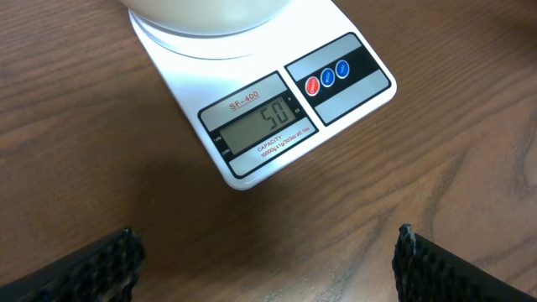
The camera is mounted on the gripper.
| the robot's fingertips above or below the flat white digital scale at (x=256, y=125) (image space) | below |
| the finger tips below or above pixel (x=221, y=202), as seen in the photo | below |
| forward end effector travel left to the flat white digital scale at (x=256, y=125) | 0.106 m |
